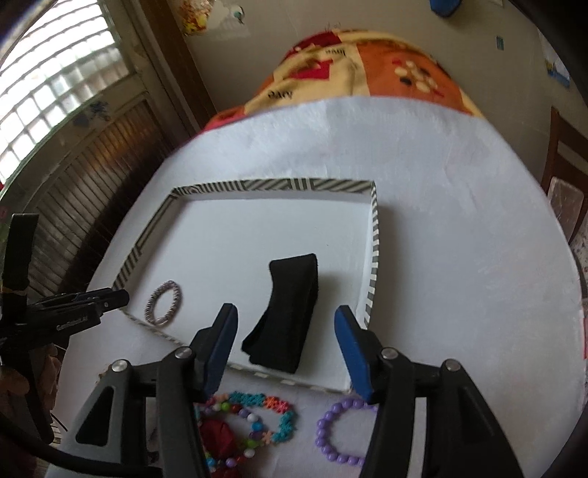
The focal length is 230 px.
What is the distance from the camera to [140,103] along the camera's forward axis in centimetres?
45.8

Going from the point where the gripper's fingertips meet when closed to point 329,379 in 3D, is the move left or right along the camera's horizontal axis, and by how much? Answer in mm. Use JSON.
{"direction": "right", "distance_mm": 38}

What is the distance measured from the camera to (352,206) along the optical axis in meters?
0.27

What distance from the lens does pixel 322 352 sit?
186 mm

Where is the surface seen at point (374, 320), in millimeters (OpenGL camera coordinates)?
(84, -64, -191)

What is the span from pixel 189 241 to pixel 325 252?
19.6cm

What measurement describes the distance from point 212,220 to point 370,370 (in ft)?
1.00

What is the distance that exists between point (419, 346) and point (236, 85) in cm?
85.1

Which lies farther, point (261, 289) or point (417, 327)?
point (261, 289)

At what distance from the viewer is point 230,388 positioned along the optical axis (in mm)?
183

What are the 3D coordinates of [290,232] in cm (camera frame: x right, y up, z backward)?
(0.8, 2.3, -27.4)

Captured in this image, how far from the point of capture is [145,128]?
1.673 ft

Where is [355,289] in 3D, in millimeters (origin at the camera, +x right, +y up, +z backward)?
(71, -38, -213)

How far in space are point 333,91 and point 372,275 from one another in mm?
361

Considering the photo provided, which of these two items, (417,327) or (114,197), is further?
(114,197)

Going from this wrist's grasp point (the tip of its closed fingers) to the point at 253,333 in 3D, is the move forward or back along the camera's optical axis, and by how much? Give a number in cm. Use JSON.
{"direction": "forward", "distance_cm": 5.8}

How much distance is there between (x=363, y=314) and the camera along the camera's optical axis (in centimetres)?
18.8

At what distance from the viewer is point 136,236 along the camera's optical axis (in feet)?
1.20

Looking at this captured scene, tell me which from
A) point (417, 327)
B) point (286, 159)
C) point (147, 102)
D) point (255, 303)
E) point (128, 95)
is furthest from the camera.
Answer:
point (147, 102)

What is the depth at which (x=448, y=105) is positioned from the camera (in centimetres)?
27.8

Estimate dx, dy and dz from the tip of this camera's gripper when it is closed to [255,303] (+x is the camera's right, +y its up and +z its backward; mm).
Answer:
(-30, -18, -101)

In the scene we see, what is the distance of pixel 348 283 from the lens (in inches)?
8.61

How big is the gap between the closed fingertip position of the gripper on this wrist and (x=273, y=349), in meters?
0.06

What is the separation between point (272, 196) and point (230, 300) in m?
0.16

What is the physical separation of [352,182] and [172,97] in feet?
2.30

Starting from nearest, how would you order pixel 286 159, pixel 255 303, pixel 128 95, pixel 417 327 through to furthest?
pixel 417 327
pixel 255 303
pixel 286 159
pixel 128 95

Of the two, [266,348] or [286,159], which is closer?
[266,348]
